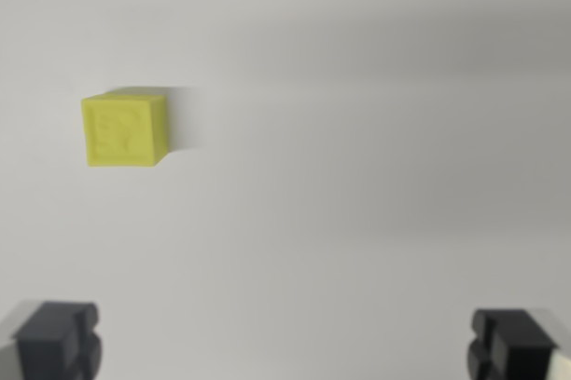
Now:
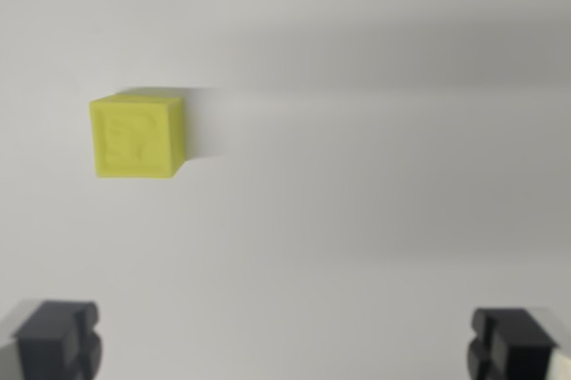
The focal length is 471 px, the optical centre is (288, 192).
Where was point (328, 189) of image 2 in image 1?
[299, 176]
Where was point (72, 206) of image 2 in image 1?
[67, 194]
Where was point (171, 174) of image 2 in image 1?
[154, 163]
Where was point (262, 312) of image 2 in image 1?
[242, 290]
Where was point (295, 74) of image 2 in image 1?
[265, 72]
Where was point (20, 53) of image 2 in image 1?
[20, 57]
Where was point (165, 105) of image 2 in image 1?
[148, 101]
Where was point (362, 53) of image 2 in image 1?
[325, 54]
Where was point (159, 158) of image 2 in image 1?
[143, 149]
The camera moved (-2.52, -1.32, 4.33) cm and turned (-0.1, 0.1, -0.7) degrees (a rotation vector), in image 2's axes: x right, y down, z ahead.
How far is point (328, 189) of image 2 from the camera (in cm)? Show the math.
Same point in image 1: (299, 176)
Lens distortion: small
With the camera's turn undone = (299, 176) rotated by (0.1, -0.1, 0.7) degrees = (298, 175)
Shift in x = 298 - 328 = -30 px
Pixels from centre = 298 - 288 = 10 px
Depth = (focal length * move right - pixels from centre * move ahead) / shift = (471 * (-2.52) - 10 * 4.33) / (-30) = (-1186.92 - 43.3) / (-30) = -1230.22 / (-30) = 41.0 cm
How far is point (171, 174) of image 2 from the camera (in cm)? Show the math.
Same point in image 1: (154, 163)
Lens distortion: small
With the camera's turn undone = (154, 163) rotated by (0.1, -0.1, 0.7) degrees = (153, 161)
Shift in x = 153 - 171 = -18 px
Pixels from centre = 153 - 288 = -135 px
Depth = (focal length * move right - pixels from centre * move ahead) / shift = (471 * (-2.52) - (-135) * 4.33) / (-18) = (-1186.92 - (-584.55)) / (-18) = -602.37 / (-18) = 33.5 cm
